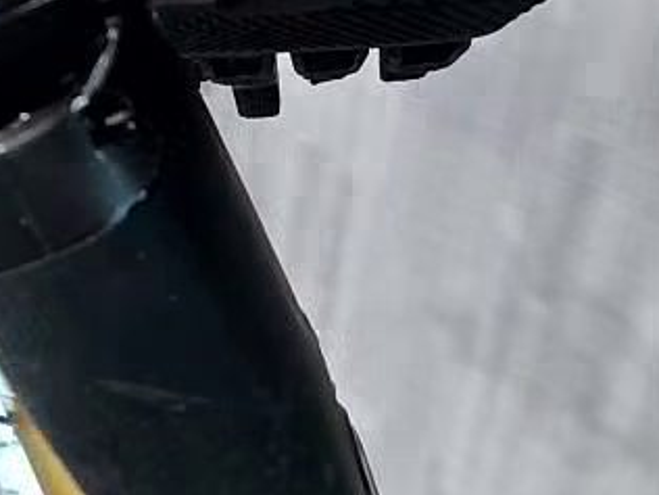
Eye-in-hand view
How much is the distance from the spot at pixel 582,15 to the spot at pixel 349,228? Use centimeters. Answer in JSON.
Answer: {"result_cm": 41.5}
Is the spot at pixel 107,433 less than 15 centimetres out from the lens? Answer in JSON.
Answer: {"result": true}
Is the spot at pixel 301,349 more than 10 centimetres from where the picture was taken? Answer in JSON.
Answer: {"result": false}
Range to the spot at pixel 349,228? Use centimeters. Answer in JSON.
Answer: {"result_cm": 93.7}
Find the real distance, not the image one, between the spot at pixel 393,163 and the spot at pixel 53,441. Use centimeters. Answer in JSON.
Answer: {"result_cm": 81.5}
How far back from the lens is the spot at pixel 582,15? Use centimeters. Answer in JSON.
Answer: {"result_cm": 65.1}
